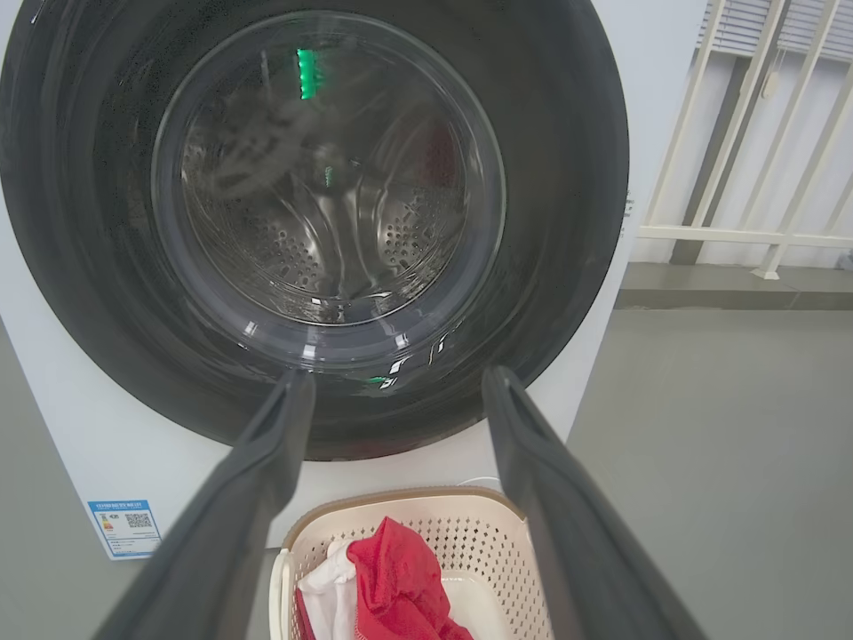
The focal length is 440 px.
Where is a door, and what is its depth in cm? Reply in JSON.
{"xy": [96, 222], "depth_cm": 34.4}
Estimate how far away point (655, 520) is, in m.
0.712
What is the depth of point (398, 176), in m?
0.412
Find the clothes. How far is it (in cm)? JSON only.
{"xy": [397, 588], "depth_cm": 41.2}
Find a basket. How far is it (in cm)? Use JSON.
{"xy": [478, 534], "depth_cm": 57.3}
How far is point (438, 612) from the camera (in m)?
0.472
